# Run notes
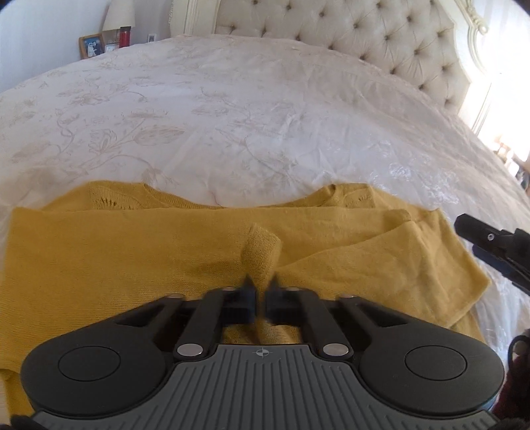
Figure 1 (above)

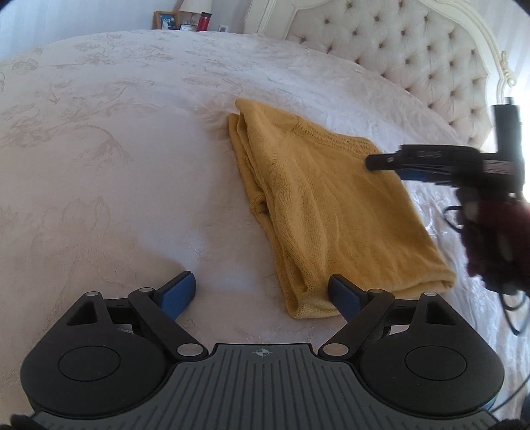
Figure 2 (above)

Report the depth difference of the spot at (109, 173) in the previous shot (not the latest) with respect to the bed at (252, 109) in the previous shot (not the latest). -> -18.8 cm.
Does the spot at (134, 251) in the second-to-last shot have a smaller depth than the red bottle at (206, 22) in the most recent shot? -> Yes.
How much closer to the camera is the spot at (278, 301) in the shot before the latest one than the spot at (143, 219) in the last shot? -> 3.9 cm.
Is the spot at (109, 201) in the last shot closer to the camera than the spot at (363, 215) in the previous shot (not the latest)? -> Yes.
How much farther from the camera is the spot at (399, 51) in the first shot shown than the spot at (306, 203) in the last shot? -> 60.3 cm.
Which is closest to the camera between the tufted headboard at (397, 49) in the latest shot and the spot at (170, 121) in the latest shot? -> The spot at (170, 121) in the latest shot.
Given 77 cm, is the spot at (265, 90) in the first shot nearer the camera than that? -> Yes.
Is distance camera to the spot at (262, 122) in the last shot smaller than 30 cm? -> Yes.
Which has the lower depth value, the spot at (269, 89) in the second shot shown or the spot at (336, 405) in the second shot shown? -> The spot at (336, 405) in the second shot shown.
